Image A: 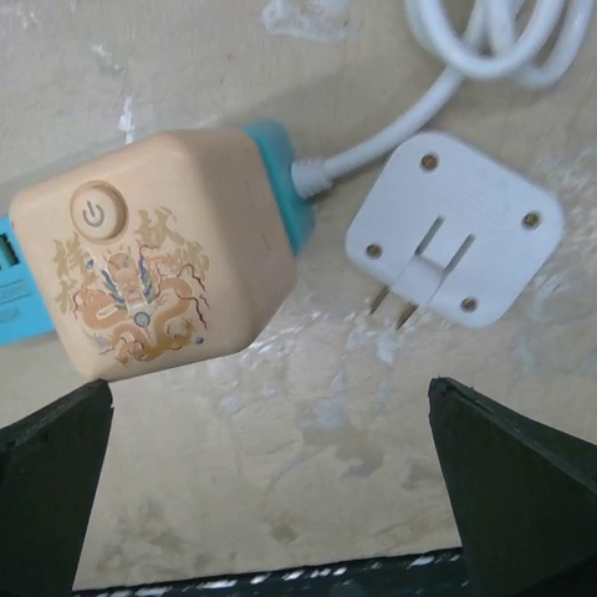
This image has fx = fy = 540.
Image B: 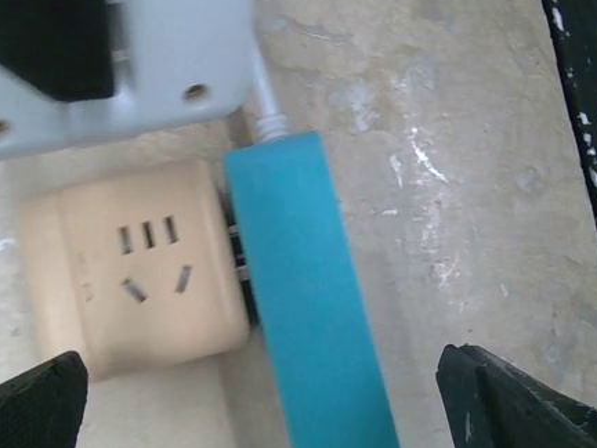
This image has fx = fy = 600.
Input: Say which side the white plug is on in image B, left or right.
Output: Left.
